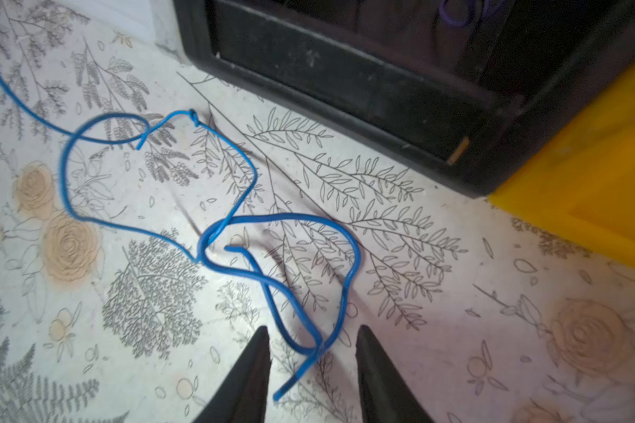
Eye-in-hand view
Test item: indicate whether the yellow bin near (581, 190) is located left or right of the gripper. Right
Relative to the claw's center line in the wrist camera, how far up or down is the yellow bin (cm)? Up by 6.3 cm
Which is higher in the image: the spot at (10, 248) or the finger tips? The spot at (10, 248)
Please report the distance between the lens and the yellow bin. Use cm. Approximately 6.2 cm
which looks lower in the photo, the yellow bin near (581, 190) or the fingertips The fingertips
